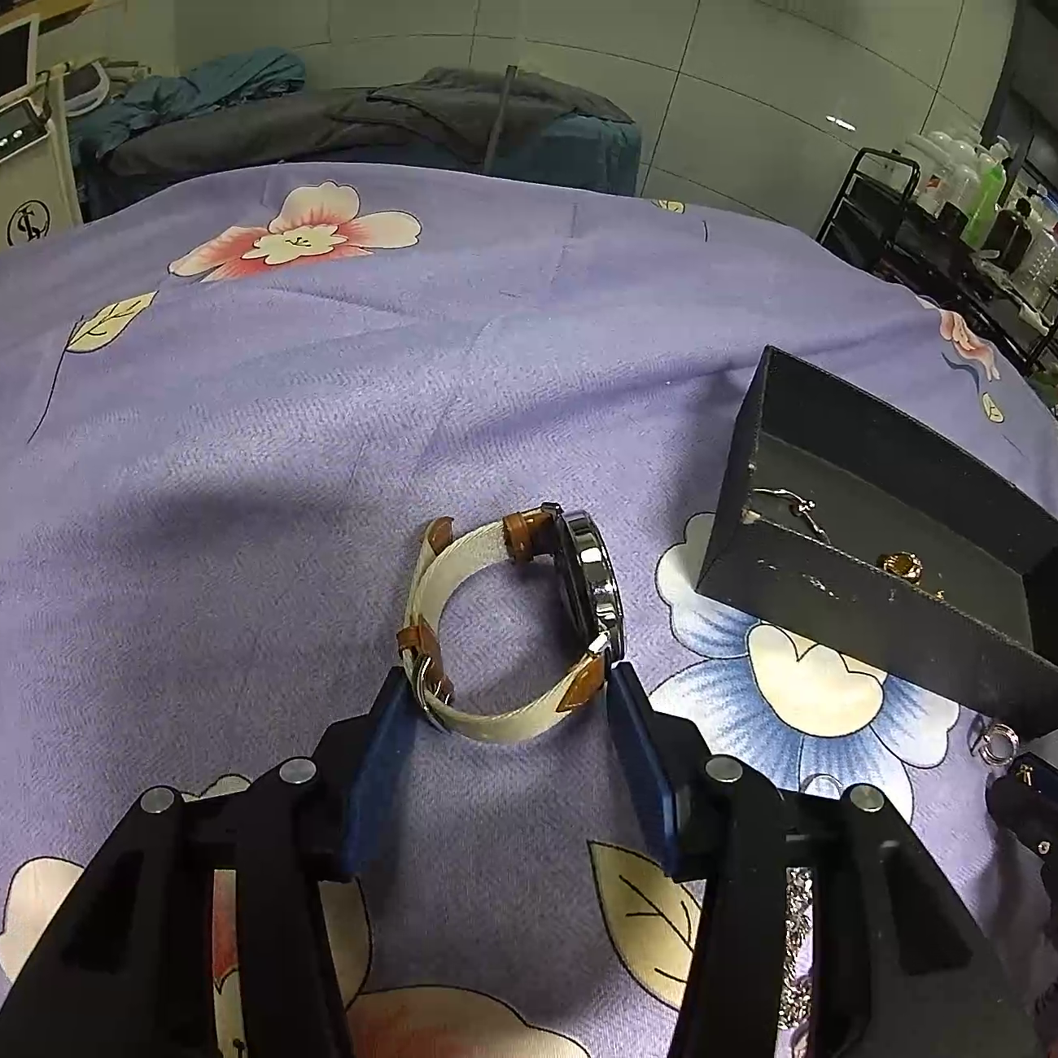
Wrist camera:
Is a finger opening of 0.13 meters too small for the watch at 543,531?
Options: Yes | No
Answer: No
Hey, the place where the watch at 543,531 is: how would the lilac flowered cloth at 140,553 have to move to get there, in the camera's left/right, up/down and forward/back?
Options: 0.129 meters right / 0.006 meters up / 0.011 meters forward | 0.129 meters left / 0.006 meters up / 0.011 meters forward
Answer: 0.129 meters right / 0.006 meters up / 0.011 meters forward
